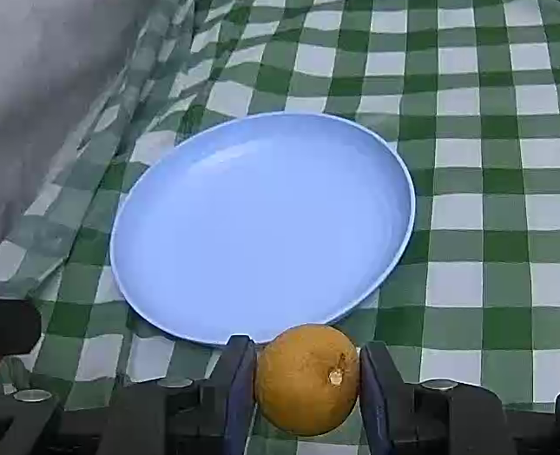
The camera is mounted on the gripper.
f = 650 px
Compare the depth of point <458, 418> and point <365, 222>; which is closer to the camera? Point <458, 418>
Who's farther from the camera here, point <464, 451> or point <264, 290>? Point <264, 290>
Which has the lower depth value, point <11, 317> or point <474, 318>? Point <11, 317>
